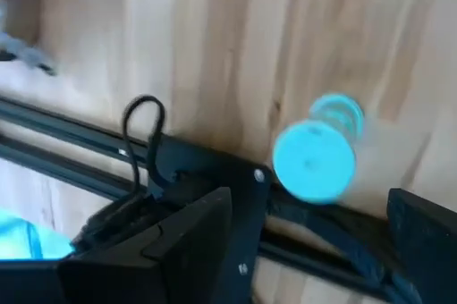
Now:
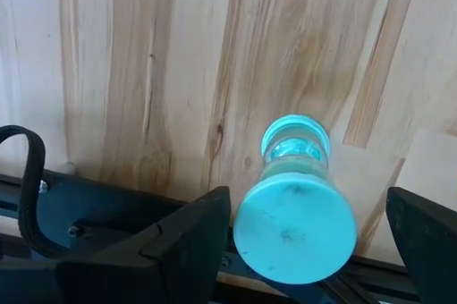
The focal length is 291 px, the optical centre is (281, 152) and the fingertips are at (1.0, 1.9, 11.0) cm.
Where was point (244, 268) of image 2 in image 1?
[291, 215]
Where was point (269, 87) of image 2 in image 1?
[316, 72]
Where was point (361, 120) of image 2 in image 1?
[391, 98]
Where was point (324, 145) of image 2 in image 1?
[357, 119]
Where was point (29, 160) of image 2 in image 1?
[158, 120]
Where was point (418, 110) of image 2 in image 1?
[443, 91]
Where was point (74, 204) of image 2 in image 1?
[177, 157]
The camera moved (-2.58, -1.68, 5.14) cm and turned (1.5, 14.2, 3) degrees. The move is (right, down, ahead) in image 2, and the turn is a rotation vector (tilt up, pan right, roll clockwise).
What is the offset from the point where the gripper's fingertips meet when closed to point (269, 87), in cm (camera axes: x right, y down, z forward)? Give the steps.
In image 1: (316, 72)
Lens distortion: small
Corrected for the turn = (316, 72) rotated by (-1.5, -14.2, -3) degrees = (240, 80)
Disparity in x = 240 − 269 = -29 px
Pixels from centre = 240 − 281 = -41 px
Depth = (focal length × move right − pixels from centre × move ahead) ÷ disparity = (291 × (-2.58) − (-41) × 5.14) ÷ (-29) = (-750.78 − (-210.74)) ÷ (-29) = -540.04 ÷ (-29) = 18.6 cm
Right of the camera = (x − centre x) × depth ÷ focal length = (269 − 281) × 18.6 ÷ 291 = -0.8 cm
Down from the camera = (y − centre y) × depth ÷ focal length = (87 − 152) × 18.6 ÷ 291 = -4.2 cm
Offset = (right, down, depth) − fingertips = (-0.8, -4.2, 18.6) − (1.0, 1.9, 11.0) = (-1.8, -6.1, 7.6) cm
Between the fingers? no
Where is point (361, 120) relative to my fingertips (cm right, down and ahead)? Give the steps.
In image 1: (391, 98)
Lens distortion: small
Corrected for the turn = (391, 98) rotated by (-1.5, -14.2, -3) degrees = (311, 105)
Disparity in x = 311 − 361 = -50 px
Pixels from centre = 311 − 281 = 30 px
Depth = (focal length × move right − pixels from centre × move ahead) ÷ disparity = (291 × (-2.58) − 30 × 5.14) ÷ (-50) = (-750.78 − 154.2) ÷ (-50) = -904.98 ÷ (-50) = 18.1 cm
Right of the camera = (x − centre x) × depth ÷ focal length = (361 − 281) × 18.1 ÷ 291 = 5.0 cm
Down from the camera = (y − centre y) × depth ÷ focal length = (120 − 152) × 18.1 ÷ 291 = -2.0 cm
Offset = (right, down, depth) − fingertips = (5.0, -2.0, 18.1) − (1.0, 1.9, 11.0) = (4.0, -3.9, 7.1) cm
Between the fingers? no
